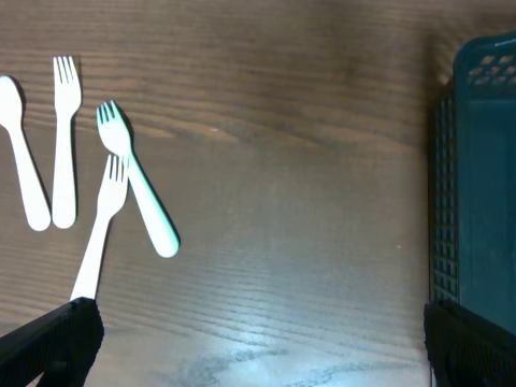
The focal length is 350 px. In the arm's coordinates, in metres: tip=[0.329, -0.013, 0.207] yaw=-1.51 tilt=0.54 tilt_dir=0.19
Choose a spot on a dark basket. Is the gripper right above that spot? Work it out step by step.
Dark basket: pixel (515, 143)
Going straight down, the gripper lands at: (276, 252)
Offset right in the image ≈ 0.203 m
Offset up in the image ≈ 0.095 m
Image right, in the arm's axes = (cos(yaw), sin(yaw)) = (cos(-1.51), sin(-1.51)) = (0.061, -0.998)
Image up, in the arm's axes = (-sin(yaw), cos(yaw)) = (0.998, 0.061)
Move = offset right × image right + offset up × image up = 0.203 × (0.061, -0.998) + 0.095 × (0.998, 0.061) = (0.107, -0.197) m
New position = tip + move = (0.329, -0.013) + (0.107, -0.197) = (0.436, -0.210) m
Length of the move = √(0.107² + (-0.197)²) = 0.224 m
Lined up (within 0.02 m)? 0.224 ≥ 0.02, so no
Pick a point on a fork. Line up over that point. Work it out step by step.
Fork: pixel (68, 89)
Going straight down, the gripper lands at: (276, 252)
Offset right in the image ≈ -0.205 m
Offset up in the image ≈ 0.155 m
Image right, in the arm's axes = (cos(yaw), sin(yaw)) = (cos(-1.51), sin(-1.51)) = (0.061, -0.998)
Image up, in the arm's axes = (-sin(yaw), cos(yaw)) = (0.998, 0.061)
Move = offset right × image right + offset up × image up = -0.205 × (0.061, -0.998) + 0.155 × (0.998, 0.061) = (0.142, 0.214) m
New position = tip + move = (0.329, -0.013) + (0.142, 0.214) = (0.471, 0.201) m
Length of the move = √(0.142² + 0.214²) = 0.257 m
Lined up before moving (within 0.02 m)? 0.257 ≥ 0.02, so no
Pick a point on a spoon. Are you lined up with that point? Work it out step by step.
Spoon: pixel (3, 100)
Going straight down, the gripper lands at: (276, 252)
Offset right in the image ≈ -0.273 m
Offset up in the image ≈ 0.146 m
Image right, in the arm's axes = (cos(yaw), sin(yaw)) = (cos(-1.51), sin(-1.51)) = (0.061, -0.998)
Image up, in the arm's axes = (-sin(yaw), cos(yaw)) = (0.998, 0.061)
Move = offset right × image right + offset up × image up = -0.273 × (0.061, -0.998) + 0.146 × (0.998, 0.061) = (0.129, 0.281) m
New position = tip + move = (0.329, -0.013) + (0.129, 0.281) = (0.458, 0.268) m
Length of the move = √(0.129² + 0.281²) = 0.309 m
Lined up (within 0.02 m)? 0.309 ≥ 0.02, so no
